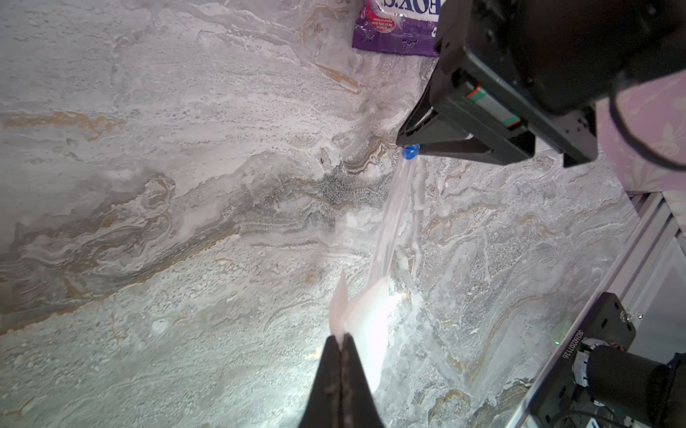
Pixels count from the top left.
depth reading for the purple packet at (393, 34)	25.7 cm
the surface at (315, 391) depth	6.7 cm
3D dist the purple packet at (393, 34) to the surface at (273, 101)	14.7 cm
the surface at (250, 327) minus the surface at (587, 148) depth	8.2 cm
